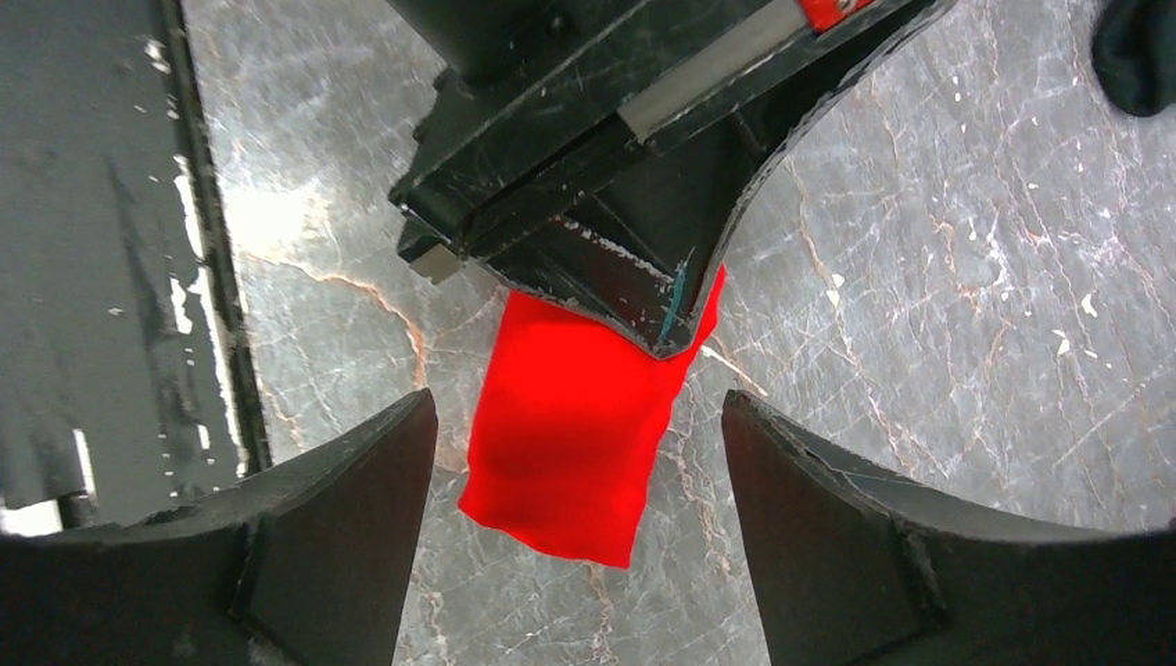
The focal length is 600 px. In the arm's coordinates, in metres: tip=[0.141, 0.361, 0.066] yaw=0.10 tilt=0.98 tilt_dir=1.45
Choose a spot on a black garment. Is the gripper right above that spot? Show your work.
Black garment: pixel (1133, 47)
Spot straight below the gripper: (556, 398)
Offset right in the picture ≈ 0.277 m
Offset up in the picture ≈ 0.154 m
Picture right, in the arm's axes = (cos(yaw), sin(yaw)) = (cos(0.10), sin(0.10)) = (0.995, 0.100)
Picture up, in the arm's axes = (-sin(yaw), cos(yaw)) = (-0.100, 0.995)
Move = offset right × picture right + offset up × picture up = 0.277 × (0.995, 0.100) + 0.154 × (-0.100, 0.995) = (0.260, 0.181) m
New position = tip + move = (0.141, 0.361) + (0.260, 0.181) = (0.401, 0.542) m
Length of the move = √(0.260² + 0.181²) = 0.317 m
Lined up (within 0.02 m)? 0.317 ≥ 0.02, so no
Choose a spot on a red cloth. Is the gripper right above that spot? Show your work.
Red cloth: pixel (577, 391)
Spot straight below the gripper: (556, 398)
Offset right in the picture ≈ 0.006 m
Offset up in the picture ≈ 0.001 m
Picture right, in the arm's axes = (cos(yaw), sin(yaw)) = (cos(0.10), sin(0.10)) = (0.995, 0.100)
Picture up, in the arm's axes = (-sin(yaw), cos(yaw)) = (-0.100, 0.995)
Move = offset right × picture right + offset up × picture up = 0.006 × (0.995, 0.100) + 0.001 × (-0.100, 0.995) = (0.006, 0.002) m
New position = tip + move = (0.141, 0.361) + (0.006, 0.002) = (0.147, 0.363) m
Length of the move = √(0.006² + 0.002²) = 0.006 m
Lined up (within 0.02 m)? 0.006 < 0.02, so yes
